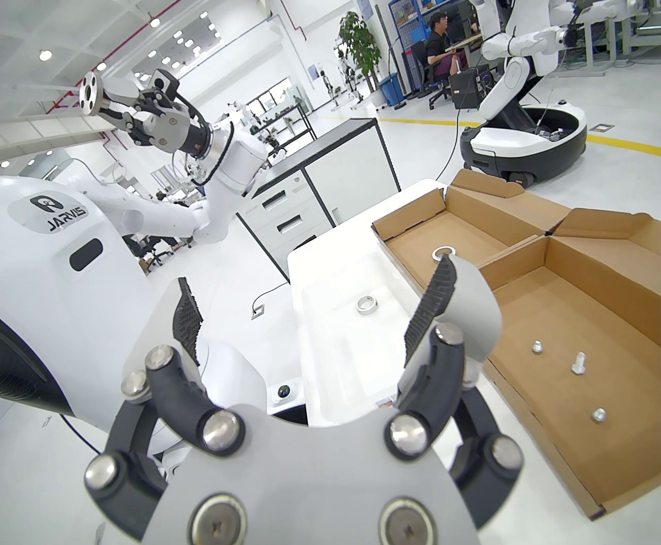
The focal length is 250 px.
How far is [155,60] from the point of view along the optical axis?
5263mm

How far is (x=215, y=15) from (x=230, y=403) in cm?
749.4

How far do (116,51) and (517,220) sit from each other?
7826mm

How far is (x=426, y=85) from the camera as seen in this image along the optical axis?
13.298ft

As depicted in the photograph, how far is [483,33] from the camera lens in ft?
3.850

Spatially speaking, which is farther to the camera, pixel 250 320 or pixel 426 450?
pixel 250 320

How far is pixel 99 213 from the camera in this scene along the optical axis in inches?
14.75

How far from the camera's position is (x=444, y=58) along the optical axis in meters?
3.472

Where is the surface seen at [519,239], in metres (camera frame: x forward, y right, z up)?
(0.464, 0.397, 0.051)

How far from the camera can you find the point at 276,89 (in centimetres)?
569.9

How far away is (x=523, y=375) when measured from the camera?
0.326 metres

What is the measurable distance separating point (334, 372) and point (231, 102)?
6912 millimetres

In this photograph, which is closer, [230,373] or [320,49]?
[230,373]

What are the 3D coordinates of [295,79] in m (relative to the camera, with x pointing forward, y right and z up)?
(5.707, -0.510, 4.376)

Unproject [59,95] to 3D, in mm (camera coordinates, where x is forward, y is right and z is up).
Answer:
(4915, -5553, 3682)

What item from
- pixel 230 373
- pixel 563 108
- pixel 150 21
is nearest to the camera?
pixel 230 373

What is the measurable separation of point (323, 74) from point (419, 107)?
101.81 inches

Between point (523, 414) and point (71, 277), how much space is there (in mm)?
583

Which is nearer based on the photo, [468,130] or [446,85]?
[468,130]

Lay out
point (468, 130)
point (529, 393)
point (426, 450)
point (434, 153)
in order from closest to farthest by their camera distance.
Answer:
1. point (426, 450)
2. point (529, 393)
3. point (468, 130)
4. point (434, 153)

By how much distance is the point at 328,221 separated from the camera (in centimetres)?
120.9

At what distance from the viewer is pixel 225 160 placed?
48.3cm

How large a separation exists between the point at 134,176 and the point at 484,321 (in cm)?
780.1
